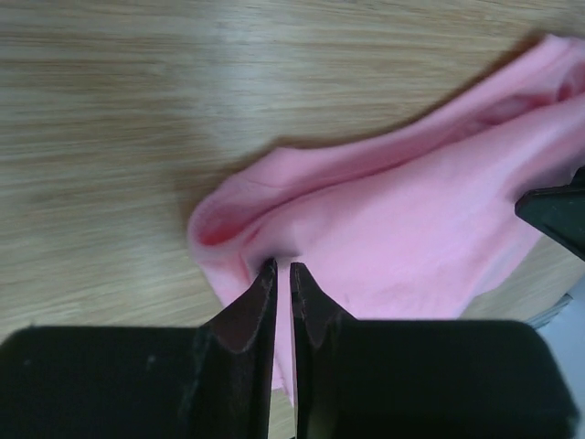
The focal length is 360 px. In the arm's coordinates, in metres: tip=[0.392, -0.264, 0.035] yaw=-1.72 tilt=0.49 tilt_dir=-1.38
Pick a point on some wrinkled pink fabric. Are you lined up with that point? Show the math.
Wrinkled pink fabric: at (398, 219)
Spot straight below the gripper: (279, 255)
Error right in the picture ≈ 0.063 m
Error up in the picture ≈ -0.003 m
Picture right, in the arm's axes = (cos(yaw), sin(yaw)) = (cos(-1.72), sin(-1.72)) = (-0.149, -0.989)
Picture up, in the arm's axes = (-sin(yaw), cos(yaw)) = (0.989, -0.149)
Move = error right × picture right + error up × picture up = 0.063 × (-0.149, -0.989) + (-0.003) × (0.989, -0.149) = (-0.012, -0.062) m
Target = tip + move = (0.392, -0.264) + (-0.012, -0.062) = (0.380, -0.326) m
Length of the move = √((-0.012)² + (-0.062)²) = 0.063 m
Lined up (within 0.02 m)? 0.063 ≥ 0.02, so no
